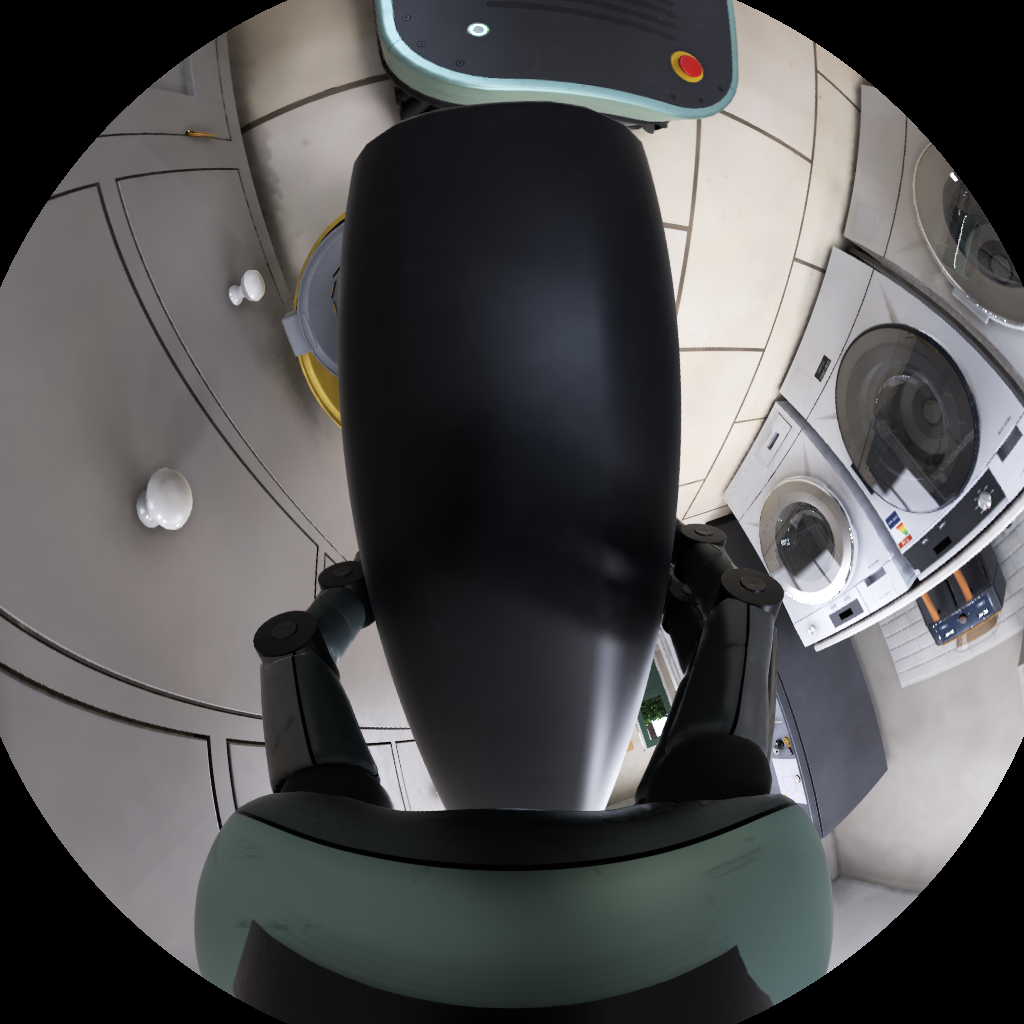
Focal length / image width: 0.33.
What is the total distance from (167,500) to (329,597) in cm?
14.2

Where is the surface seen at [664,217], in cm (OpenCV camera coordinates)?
(30.7, -59.3, 44.4)

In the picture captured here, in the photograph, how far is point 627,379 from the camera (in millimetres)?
62

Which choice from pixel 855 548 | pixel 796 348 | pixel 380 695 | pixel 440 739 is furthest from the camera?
pixel 796 348

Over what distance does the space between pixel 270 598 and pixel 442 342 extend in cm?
29.3

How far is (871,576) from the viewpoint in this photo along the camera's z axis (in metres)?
0.656

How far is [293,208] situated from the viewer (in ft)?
0.990

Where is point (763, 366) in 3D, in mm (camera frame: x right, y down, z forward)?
(830, -480, 822)

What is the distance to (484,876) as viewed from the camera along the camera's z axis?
17 millimetres

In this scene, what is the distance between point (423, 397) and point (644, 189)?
0.245ft

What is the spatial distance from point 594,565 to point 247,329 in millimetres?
402

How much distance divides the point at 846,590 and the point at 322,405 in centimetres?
153.2

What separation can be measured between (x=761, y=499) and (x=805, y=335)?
0.711 metres

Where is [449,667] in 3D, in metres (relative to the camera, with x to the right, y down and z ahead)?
(-0.018, 0.044, 0.088)

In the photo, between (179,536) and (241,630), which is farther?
(241,630)

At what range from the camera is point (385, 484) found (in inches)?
2.81

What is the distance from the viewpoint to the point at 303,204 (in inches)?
11.96

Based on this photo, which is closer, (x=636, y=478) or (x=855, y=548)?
(x=636, y=478)

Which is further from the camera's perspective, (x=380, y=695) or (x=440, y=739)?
(x=380, y=695)

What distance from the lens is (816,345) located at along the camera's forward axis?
673 mm

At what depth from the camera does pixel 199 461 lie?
0.177 m

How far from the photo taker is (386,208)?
4.9cm

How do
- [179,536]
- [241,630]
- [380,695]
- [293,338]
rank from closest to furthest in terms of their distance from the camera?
1. [179,536]
2. [241,630]
3. [293,338]
4. [380,695]
